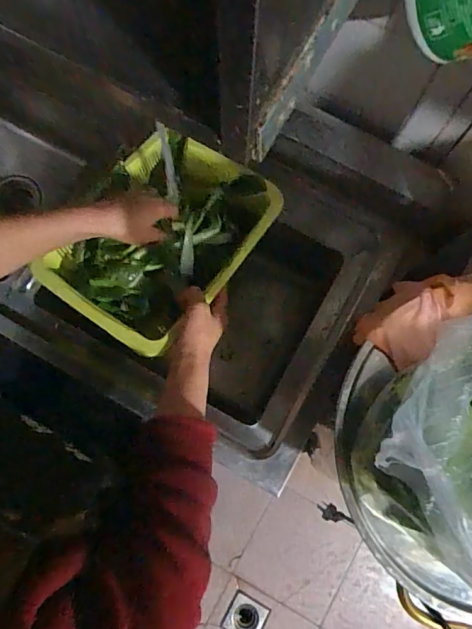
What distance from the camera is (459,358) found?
38.5cm

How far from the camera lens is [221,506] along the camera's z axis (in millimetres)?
1427

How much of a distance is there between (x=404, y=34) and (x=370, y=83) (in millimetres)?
72

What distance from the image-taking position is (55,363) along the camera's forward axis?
0.69 metres

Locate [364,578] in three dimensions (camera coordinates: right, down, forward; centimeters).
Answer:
(39.9, 82.1, 139.4)

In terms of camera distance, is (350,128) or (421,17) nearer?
(421,17)

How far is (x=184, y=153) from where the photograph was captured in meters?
0.66

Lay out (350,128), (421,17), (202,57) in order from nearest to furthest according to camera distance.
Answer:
(421,17), (202,57), (350,128)

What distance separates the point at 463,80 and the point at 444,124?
0.07 metres

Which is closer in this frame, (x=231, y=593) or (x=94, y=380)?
(x=94, y=380)

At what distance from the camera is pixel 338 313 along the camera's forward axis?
27.74 inches

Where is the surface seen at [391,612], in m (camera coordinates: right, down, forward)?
(0.481, 0.922, 1.387)

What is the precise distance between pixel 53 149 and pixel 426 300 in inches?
32.51

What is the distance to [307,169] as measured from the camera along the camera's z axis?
2.238ft

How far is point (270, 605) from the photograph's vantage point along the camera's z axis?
1393 mm

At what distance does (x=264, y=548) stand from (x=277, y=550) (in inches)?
1.66

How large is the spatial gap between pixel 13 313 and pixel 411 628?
1473mm

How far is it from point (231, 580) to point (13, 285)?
1162 mm

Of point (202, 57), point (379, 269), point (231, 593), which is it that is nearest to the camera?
point (202, 57)

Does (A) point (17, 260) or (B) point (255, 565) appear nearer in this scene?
(A) point (17, 260)

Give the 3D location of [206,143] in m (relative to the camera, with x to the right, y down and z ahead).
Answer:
(-0.041, -0.240, 0.632)

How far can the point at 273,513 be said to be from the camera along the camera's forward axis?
4.676ft

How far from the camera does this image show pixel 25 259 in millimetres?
506
